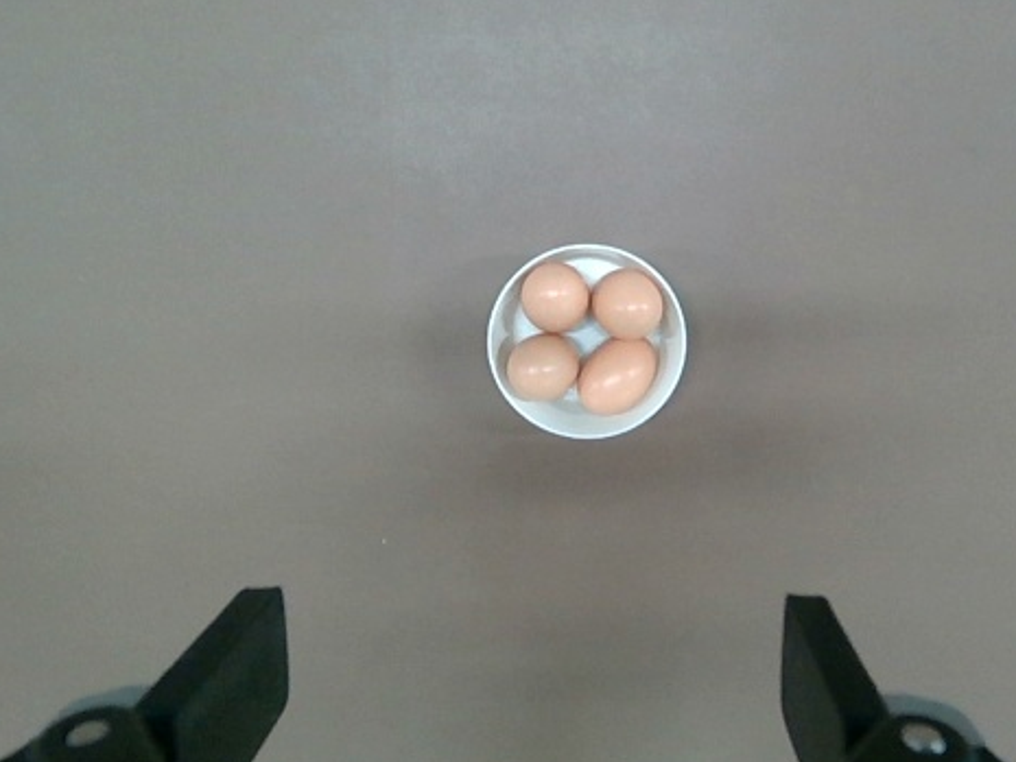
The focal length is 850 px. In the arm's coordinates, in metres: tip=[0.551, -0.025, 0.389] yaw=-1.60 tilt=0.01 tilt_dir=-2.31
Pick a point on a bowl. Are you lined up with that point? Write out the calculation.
Bowl: at (564, 415)
Going straight down, the gripper lands at: (567, 331)
Offset right in the picture ≈ -0.003 m
Offset up in the picture ≈ -0.055 m
Picture right, in the arm's axes = (cos(yaw), sin(yaw)) = (cos(-1.60), sin(-1.60)) = (-0.029, -1.000)
Picture up, in the arm's axes = (-sin(yaw), cos(yaw)) = (1.000, -0.029)
Move = offset right · picture right + offset up · picture up = -0.003 · (-0.029, -1.000) + (-0.055) · (1.000, -0.029) = (-0.055, 0.005) m
New position = tip + move = (0.551, -0.025) + (-0.055, 0.005) = (0.496, -0.020) m
Distance to move = √((-0.055)² + 0.005²) = 0.055 m
Lined up (within 0.02 m)? 0.055 ≥ 0.02, so no
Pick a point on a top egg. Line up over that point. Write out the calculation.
Top egg: at (556, 289)
Going straight down, the gripper lands at: (567, 331)
Offset right in the picture ≈ -0.007 m
Offset up in the picture ≈ 0.026 m
Picture right, in the arm's axes = (cos(yaw), sin(yaw)) = (cos(-1.60), sin(-1.60)) = (-0.029, -1.000)
Picture up, in the arm's axes = (-sin(yaw), cos(yaw)) = (1.000, -0.029)
Move = offset right · picture right + offset up · picture up = -0.007 · (-0.029, -1.000) + 0.026 · (1.000, -0.029) = (0.026, 0.006) m
New position = tip + move = (0.551, -0.025) + (0.026, 0.006) = (0.577, -0.019) m
Distance to move = √(0.026² + 0.006²) = 0.027 m
Lined up before moving (within 0.02 m)? 0.027 ≥ 0.02, so no
